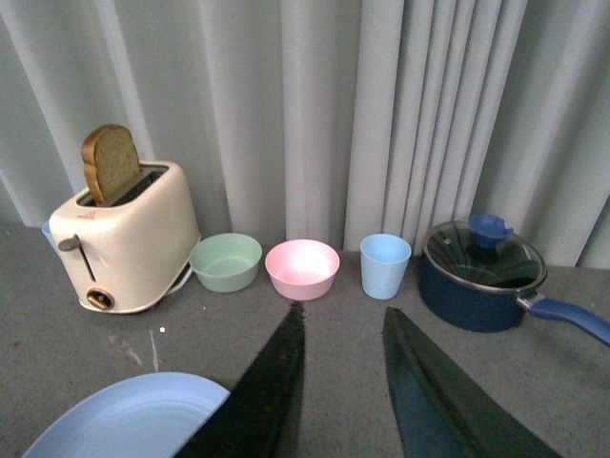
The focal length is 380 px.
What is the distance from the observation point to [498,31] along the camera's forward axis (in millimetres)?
471

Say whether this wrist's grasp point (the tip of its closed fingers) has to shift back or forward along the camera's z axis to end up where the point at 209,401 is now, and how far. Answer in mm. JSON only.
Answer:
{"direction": "forward", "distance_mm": 308}

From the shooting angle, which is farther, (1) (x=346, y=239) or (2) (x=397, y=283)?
(1) (x=346, y=239)

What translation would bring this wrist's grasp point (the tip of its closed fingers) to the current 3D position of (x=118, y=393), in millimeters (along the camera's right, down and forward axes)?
(-209, 150, 305)

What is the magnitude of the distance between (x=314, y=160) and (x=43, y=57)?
0.424 meters

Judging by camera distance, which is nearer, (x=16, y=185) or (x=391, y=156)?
(x=391, y=156)

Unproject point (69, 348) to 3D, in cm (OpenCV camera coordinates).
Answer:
(-31.7, 15.4, 50.4)

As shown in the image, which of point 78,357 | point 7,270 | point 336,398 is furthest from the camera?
point 7,270

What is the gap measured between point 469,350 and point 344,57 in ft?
1.427

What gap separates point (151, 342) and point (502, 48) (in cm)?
59.9

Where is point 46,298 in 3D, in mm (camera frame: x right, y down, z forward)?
(-404, 101, 586)

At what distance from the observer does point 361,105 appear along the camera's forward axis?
0.537 metres

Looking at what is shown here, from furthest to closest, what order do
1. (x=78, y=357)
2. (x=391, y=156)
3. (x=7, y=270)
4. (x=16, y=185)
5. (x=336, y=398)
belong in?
(x=16, y=185) → (x=7, y=270) → (x=391, y=156) → (x=78, y=357) → (x=336, y=398)

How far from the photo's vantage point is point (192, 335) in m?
0.524

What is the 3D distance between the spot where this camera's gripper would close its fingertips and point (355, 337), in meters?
0.441

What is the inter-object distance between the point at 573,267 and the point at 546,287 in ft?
0.291

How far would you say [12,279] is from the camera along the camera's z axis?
0.626m

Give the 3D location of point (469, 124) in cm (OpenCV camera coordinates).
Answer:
(23.2, -15.4, 53.3)

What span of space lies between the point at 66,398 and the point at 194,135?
16.57 inches

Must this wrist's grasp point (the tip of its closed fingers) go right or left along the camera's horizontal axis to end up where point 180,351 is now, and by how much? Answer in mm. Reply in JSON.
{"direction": "left", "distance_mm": 173}

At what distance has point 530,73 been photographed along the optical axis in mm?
517

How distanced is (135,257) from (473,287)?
44.3 cm

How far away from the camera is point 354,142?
582 millimetres

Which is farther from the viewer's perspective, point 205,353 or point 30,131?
point 30,131

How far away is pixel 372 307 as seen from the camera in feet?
1.865

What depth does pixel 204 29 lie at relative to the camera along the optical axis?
1.645ft

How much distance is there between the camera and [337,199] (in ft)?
2.171
